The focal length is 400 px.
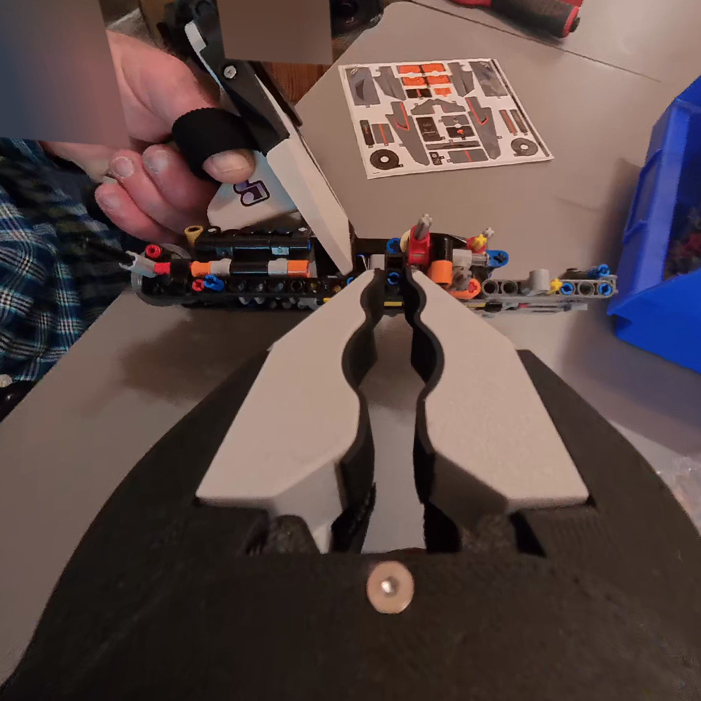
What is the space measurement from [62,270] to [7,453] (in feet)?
0.431

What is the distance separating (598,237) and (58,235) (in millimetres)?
441

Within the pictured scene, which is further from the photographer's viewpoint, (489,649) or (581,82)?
(581,82)

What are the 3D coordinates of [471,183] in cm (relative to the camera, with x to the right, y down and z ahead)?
(9.9, -13.6, 29.9)

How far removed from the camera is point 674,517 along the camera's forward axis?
0.059m

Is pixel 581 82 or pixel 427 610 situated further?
pixel 581 82

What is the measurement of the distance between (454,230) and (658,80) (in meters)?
0.317

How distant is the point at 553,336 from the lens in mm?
247

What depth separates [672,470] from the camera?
0.696ft

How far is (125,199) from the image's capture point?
21.4 centimetres

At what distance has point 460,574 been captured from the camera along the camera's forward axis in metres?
0.052

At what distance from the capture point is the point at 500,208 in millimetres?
288

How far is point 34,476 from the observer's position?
0.738 ft

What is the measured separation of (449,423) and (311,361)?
35 millimetres

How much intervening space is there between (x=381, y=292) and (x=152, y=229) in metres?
0.162

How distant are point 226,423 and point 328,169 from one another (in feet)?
0.899

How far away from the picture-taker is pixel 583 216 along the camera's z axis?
11.18 inches

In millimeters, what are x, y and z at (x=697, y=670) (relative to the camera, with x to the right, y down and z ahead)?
(38, 35, 43)

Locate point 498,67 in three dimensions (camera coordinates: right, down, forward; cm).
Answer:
(15.0, -28.7, 35.9)

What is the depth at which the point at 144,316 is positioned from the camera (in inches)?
10.20
